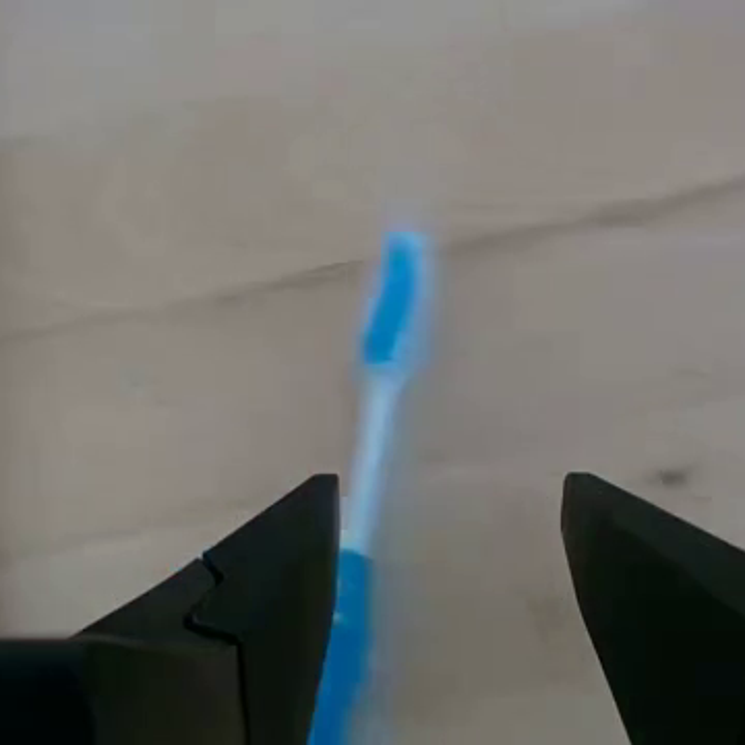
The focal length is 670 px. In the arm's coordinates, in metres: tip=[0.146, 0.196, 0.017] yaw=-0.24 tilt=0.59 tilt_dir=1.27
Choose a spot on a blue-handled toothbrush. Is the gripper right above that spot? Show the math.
Blue-handled toothbrush: pixel (377, 412)
Going straight down, the gripper lands at: (432, 504)
Offset right in the picture ≈ -0.011 m
Offset up in the picture ≈ 0.019 m
Picture right, in the arm's axes = (cos(yaw), sin(yaw)) = (cos(-0.24), sin(-0.24)) = (0.971, -0.238)
Picture up, in the arm's axes = (-sin(yaw), cos(yaw)) = (0.238, 0.971)
Move = offset right × picture right + offset up × picture up = -0.011 × (0.971, -0.238) + 0.019 × (0.238, 0.971) = (-0.006, 0.021) m
Target = tip + move = (0.146, 0.196) + (-0.006, 0.021) = (0.140, 0.217) m
Distance to move = √((-0.006)² + 0.021²) = 0.022 m
Lined up (within 0.02 m)? 0.022 ≥ 0.02, so no
